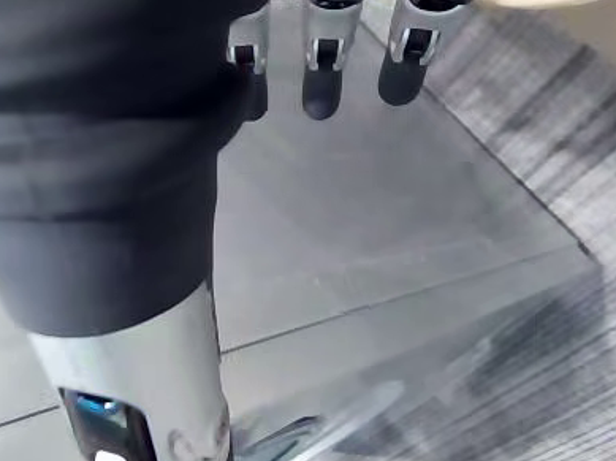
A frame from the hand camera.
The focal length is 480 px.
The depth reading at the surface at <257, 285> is 27.4cm.
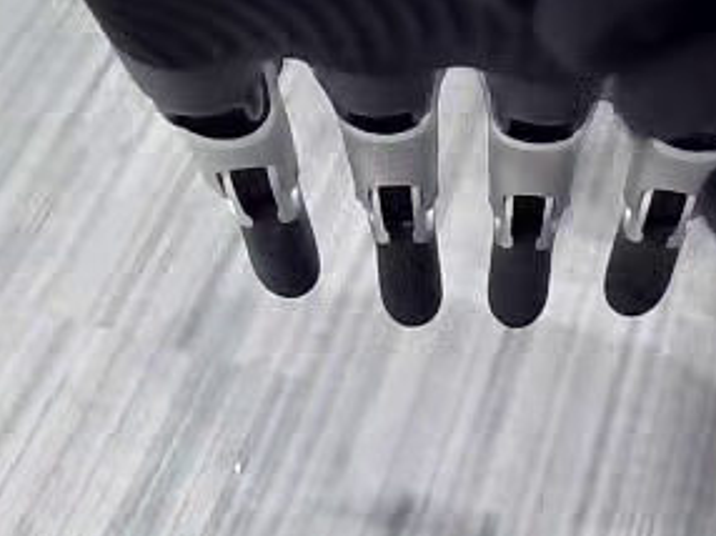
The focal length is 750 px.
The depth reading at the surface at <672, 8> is 5.1cm.
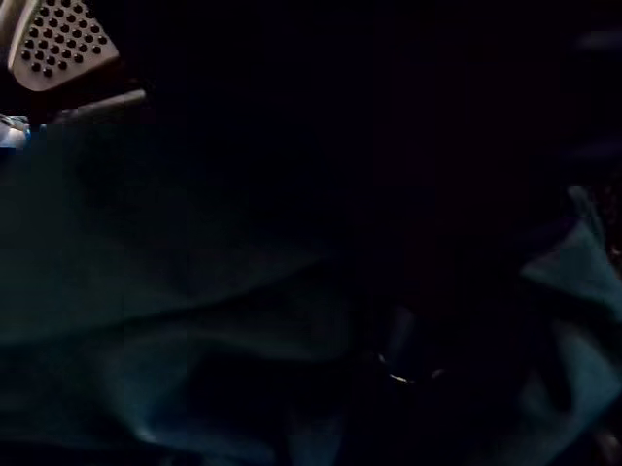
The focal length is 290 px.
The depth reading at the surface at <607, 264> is 9.8cm.
